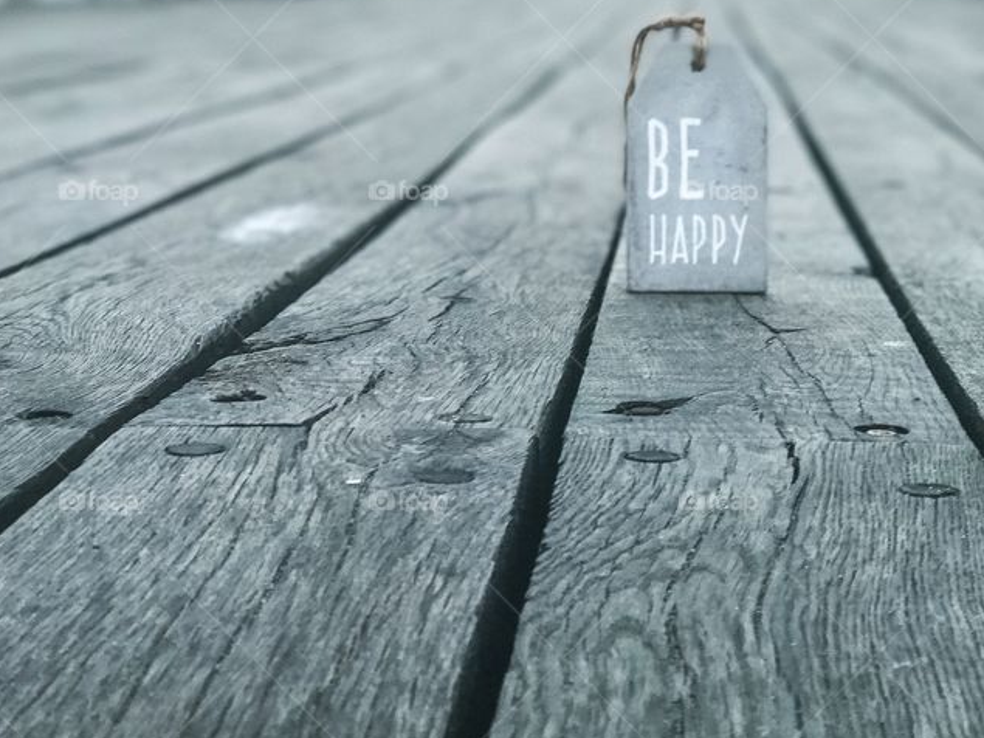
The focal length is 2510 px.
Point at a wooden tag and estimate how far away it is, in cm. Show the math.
Location: (694, 179)
Edges: (685, 51), (694, 290)
Apparent span = sqrt((694 - 685)**2 + (290 - 51)**2) = 239 px
True span ~ 9.3 cm
Depth = focal length * true span / apparent span = 2510 * 9.3 / 239 = 97.7 cm
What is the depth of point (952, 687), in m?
0.651
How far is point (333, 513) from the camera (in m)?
0.735
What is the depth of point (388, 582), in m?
0.693
